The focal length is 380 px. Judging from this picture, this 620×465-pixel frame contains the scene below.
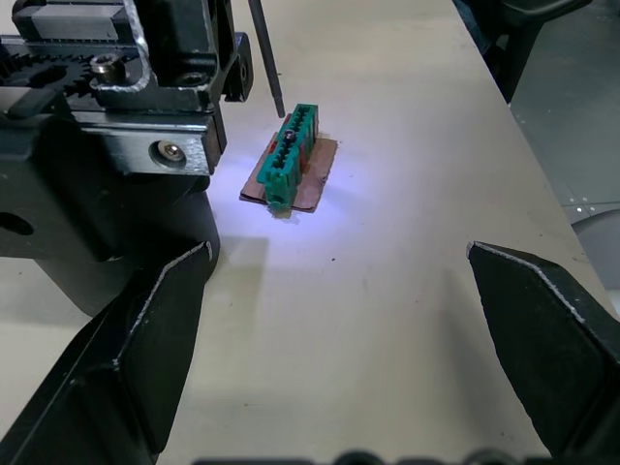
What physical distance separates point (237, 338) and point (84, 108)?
0.228 ft

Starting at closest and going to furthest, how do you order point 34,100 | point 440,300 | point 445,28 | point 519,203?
point 34,100 < point 440,300 < point 519,203 < point 445,28

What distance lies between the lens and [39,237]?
7.0 cm

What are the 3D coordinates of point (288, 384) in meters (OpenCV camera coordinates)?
(-0.006, 0.040, 0.099)

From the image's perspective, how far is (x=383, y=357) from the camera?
10.3cm

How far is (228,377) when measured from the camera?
0.331ft

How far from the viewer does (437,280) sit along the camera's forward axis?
0.389ft

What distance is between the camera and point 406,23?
268 mm

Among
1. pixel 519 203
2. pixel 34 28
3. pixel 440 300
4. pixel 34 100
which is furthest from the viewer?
pixel 519 203

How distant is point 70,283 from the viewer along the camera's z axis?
0.10 meters

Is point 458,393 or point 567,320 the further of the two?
point 458,393

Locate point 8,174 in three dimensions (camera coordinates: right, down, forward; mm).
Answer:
(-47, -9, 58)

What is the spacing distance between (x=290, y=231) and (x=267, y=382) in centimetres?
5.4

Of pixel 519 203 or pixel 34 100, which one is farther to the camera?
pixel 519 203

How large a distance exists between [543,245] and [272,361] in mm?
98

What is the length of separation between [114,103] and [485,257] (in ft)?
0.29

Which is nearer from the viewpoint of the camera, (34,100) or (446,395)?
(34,100)

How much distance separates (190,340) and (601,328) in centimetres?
7.9

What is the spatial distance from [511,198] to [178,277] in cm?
12.5

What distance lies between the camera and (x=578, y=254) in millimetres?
124

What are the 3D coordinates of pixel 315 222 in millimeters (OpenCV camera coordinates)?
(2, -4, 138)

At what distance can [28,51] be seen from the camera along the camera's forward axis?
0.09 m

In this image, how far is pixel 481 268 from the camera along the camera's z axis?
0.307ft
